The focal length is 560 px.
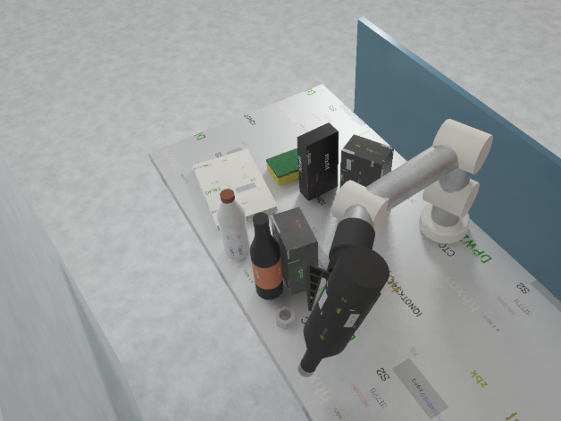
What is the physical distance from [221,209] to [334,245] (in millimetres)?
279

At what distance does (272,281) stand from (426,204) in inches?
16.52

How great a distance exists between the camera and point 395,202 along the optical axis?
110.8cm

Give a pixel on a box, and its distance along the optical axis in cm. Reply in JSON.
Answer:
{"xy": [295, 247], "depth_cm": 109.9}

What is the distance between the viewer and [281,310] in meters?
1.164

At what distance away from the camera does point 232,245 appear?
124.1cm

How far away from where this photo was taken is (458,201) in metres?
1.176

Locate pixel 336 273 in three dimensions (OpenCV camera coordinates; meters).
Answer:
(0.080, 0.090, 0.816)

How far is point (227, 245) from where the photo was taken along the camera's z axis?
124.8 cm

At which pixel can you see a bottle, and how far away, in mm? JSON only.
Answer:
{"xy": [342, 305], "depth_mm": 825}

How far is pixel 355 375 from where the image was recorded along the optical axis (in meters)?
1.084

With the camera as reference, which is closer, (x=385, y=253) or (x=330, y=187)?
(x=385, y=253)

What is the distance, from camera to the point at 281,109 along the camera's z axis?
1631 mm

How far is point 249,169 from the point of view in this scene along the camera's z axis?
1.448 metres

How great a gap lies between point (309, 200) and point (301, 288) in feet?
0.864

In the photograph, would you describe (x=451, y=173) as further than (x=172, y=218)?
No

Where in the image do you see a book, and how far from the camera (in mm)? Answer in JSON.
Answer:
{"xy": [238, 179], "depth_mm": 1427}

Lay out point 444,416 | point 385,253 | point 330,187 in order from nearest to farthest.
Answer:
point 444,416 < point 385,253 < point 330,187

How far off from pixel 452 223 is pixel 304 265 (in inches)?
14.25

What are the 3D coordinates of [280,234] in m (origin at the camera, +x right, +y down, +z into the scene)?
(-0.001, 0.048, 1.122)
